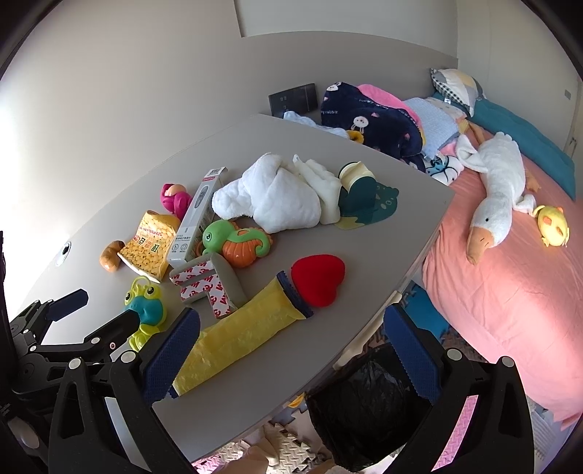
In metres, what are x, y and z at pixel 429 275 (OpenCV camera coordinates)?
(0.511, 0.112, 0.711)

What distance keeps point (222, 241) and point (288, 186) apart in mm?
85

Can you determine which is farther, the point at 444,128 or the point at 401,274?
the point at 444,128

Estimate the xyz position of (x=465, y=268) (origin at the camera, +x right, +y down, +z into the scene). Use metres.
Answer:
(0.566, 0.078, 0.563)

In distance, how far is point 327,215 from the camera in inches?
9.01

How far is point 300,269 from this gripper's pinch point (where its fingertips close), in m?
0.066

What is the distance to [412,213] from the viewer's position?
242 mm

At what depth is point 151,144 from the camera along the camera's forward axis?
0.379m

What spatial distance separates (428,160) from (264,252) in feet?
2.306

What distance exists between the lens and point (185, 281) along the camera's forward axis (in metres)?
0.204

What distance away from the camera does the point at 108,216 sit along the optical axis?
331 millimetres

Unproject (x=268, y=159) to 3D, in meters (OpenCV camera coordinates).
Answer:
(-0.022, -0.083, 0.208)

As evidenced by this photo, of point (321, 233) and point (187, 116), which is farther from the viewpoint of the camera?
point (187, 116)

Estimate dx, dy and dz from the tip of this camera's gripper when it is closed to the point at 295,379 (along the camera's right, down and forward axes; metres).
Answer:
(0.002, 0.070, 0.026)

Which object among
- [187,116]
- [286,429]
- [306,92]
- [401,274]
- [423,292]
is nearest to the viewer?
[401,274]

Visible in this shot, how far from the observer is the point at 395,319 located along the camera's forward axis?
0.308 feet

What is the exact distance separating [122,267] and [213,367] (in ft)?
0.676

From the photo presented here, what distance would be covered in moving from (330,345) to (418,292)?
0.945 meters

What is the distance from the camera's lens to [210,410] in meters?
0.141

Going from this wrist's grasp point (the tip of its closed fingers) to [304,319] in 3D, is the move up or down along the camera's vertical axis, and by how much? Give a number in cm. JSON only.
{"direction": "down", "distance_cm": 2.8}

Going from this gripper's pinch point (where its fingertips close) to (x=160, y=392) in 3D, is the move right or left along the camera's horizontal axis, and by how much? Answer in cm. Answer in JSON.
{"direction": "left", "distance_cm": 5.1}

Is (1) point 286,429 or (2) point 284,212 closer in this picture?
(2) point 284,212

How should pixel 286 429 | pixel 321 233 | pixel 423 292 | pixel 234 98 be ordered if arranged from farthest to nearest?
pixel 423 292, pixel 286 429, pixel 234 98, pixel 321 233

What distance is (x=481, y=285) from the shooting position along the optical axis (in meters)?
0.529

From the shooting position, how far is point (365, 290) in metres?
0.194

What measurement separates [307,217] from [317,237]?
3.1 cm

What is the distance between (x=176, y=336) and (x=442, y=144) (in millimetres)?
924
